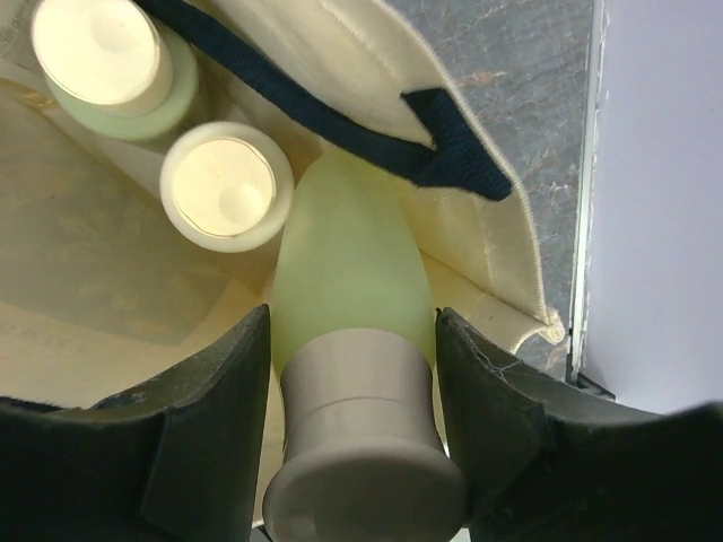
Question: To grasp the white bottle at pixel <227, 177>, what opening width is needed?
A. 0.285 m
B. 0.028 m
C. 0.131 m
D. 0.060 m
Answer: D

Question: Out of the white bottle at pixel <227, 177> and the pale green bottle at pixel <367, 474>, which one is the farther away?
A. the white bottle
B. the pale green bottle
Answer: A

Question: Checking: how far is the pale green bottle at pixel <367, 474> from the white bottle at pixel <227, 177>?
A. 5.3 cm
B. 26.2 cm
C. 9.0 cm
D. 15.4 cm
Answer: D

